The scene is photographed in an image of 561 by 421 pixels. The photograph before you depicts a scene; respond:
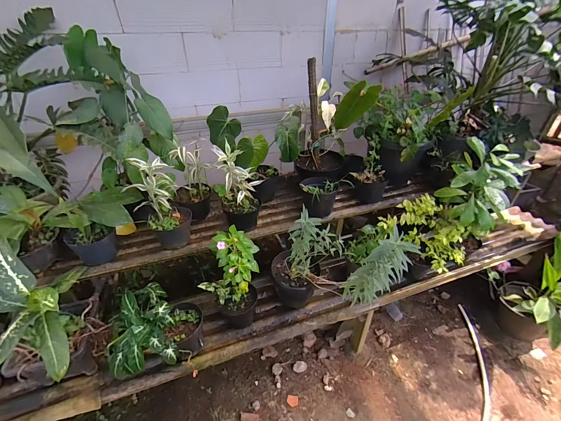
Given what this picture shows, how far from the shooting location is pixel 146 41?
1599 mm

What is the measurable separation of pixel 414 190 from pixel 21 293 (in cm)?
183.0

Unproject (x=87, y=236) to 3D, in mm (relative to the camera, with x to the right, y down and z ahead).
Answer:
(-770, 104, 1111)

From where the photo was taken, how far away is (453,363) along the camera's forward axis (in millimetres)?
1500

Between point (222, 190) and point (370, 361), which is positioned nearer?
point (222, 190)

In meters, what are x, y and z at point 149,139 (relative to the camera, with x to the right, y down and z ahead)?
(-0.560, -0.302, 1.192)

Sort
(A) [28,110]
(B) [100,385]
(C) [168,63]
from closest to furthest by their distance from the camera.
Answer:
(B) [100,385], (A) [28,110], (C) [168,63]

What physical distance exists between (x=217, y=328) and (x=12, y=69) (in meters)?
1.338

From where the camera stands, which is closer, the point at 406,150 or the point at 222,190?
the point at 222,190

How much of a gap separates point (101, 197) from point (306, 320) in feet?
3.266

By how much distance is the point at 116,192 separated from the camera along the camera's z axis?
1183 millimetres

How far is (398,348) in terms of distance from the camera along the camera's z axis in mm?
1592

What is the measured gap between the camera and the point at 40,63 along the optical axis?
44.40 inches

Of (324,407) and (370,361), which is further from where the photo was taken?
(370,361)

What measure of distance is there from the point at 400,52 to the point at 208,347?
236.9 cm

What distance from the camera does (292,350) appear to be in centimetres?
160.1

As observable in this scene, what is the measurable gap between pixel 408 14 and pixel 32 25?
2268 mm

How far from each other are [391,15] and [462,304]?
2.027 m

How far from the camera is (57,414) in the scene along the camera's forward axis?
939mm

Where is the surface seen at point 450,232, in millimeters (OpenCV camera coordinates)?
(775, 101, 1274)

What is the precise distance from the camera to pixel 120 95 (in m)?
1.188

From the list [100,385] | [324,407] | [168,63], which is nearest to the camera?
[100,385]

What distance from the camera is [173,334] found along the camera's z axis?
1067 millimetres
